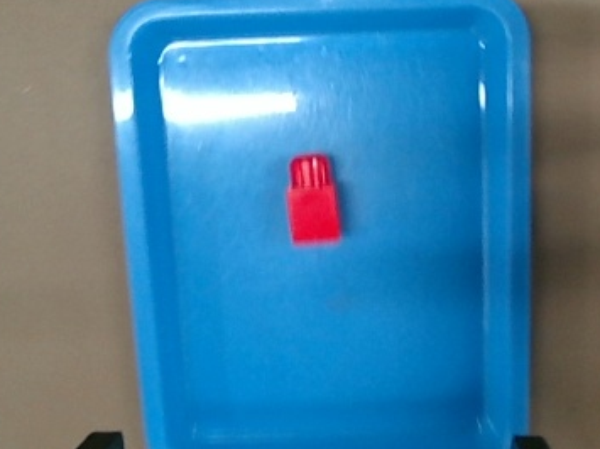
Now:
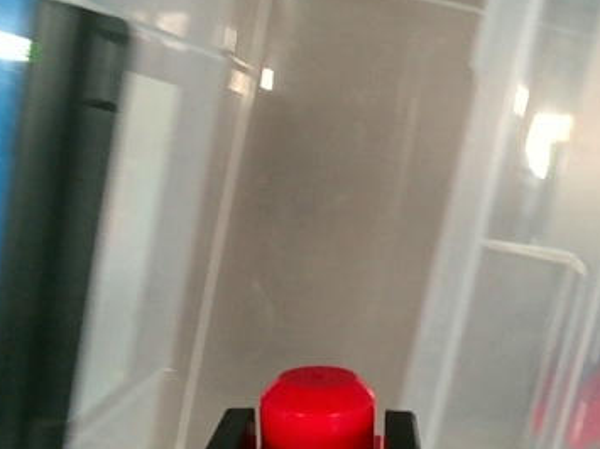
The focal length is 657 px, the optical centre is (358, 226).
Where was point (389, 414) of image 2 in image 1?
on the gripper
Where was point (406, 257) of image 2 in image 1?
out of view
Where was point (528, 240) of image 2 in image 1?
out of view
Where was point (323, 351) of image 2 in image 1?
out of view
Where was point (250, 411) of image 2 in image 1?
on the gripper
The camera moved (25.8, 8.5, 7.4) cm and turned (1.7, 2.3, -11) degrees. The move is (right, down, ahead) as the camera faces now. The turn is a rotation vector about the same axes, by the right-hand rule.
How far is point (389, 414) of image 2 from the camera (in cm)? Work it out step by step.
In image 1: it moves with the camera, so can't triangulate
Depth by eye ~ 15.7 cm
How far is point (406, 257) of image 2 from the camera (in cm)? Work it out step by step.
In image 1: out of view, so can't triangulate
Depth by eye ~ 39.1 cm
